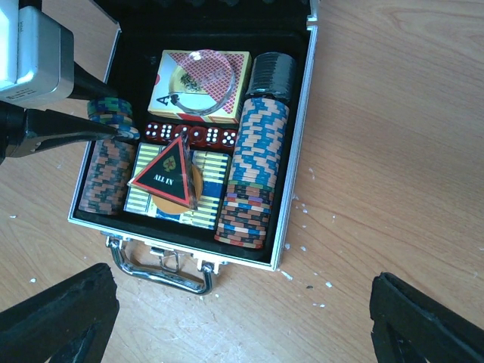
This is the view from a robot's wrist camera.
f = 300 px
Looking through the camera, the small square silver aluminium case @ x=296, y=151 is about 236 mm away.
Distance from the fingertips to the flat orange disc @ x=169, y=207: 169 mm.
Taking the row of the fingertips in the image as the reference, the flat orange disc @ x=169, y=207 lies above it.
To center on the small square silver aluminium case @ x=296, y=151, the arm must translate right.
